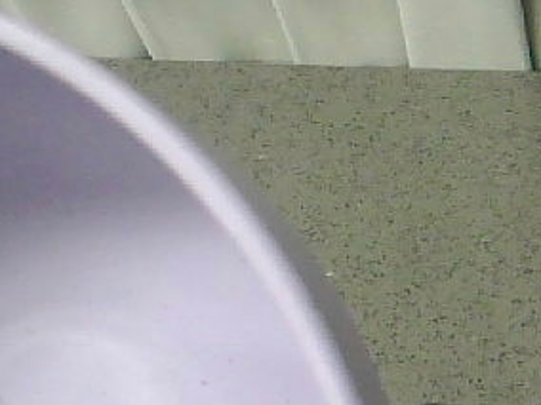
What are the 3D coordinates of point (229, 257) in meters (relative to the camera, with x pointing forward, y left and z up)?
(0.140, 0.006, -0.008)

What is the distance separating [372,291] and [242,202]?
477 millimetres

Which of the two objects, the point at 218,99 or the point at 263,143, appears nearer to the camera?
the point at 263,143

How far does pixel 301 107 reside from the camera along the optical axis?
712 millimetres

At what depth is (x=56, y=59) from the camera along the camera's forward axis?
0.116 meters

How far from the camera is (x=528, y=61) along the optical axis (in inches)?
26.05

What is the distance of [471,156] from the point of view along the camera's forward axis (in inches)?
24.55

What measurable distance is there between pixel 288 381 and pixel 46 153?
5.0cm

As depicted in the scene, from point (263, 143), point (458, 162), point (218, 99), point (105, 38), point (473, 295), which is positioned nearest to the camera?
point (473, 295)

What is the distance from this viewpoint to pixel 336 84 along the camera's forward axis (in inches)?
28.31

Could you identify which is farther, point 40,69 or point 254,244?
point 40,69

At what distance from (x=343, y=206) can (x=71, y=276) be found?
0.474 meters

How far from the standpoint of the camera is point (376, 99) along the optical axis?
0.693 metres

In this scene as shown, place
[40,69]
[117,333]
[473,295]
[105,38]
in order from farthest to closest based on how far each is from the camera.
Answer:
1. [105,38]
2. [473,295]
3. [117,333]
4. [40,69]

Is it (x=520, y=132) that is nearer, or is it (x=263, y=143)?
(x=520, y=132)

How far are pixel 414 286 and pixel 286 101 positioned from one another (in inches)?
8.52

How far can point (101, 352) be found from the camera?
16.3 cm

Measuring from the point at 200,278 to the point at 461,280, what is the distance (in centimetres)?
43.0

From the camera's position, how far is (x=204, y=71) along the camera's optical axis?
779mm

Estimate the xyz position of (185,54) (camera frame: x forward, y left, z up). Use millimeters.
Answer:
(794, 68, 122)

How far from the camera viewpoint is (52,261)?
16.2 cm

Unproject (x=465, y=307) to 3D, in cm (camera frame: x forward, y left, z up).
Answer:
(54.2, -11.4, -6.2)

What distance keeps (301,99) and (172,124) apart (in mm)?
616
